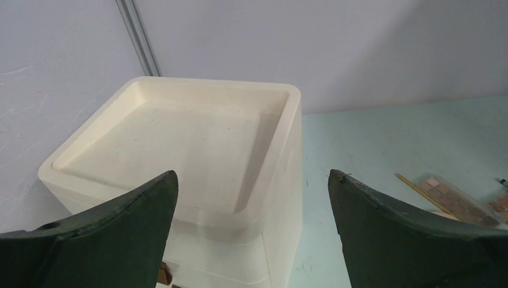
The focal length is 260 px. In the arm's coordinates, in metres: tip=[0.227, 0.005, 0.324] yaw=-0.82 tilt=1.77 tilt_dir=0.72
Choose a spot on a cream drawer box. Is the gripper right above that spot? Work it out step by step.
Cream drawer box: pixel (180, 132)
Spot straight below the gripper: below the picture
Gap right in the picture ~ -0.105 m
Gap up in the picture ~ 0.163 m
Picture right, in the arm's axes = (cos(yaw), sin(yaw)) = (cos(-0.82), sin(-0.82)) = (0.682, -0.731)
Picture up, in the arm's axes = (-sin(yaw), cos(yaw)) = (0.731, 0.682)
Move = gap right * picture right + gap up * picture up = -0.105 * (0.682, -0.731) + 0.163 * (0.731, 0.682) = (0.048, 0.188) m
Goal = tip + move = (0.227, 0.005) + (0.048, 0.188) = (0.275, 0.193) m
Length of the move = sqrt(0.048**2 + 0.188**2) = 0.194 m
Lined up (within 0.02 m)? 0.194 >= 0.02, so no
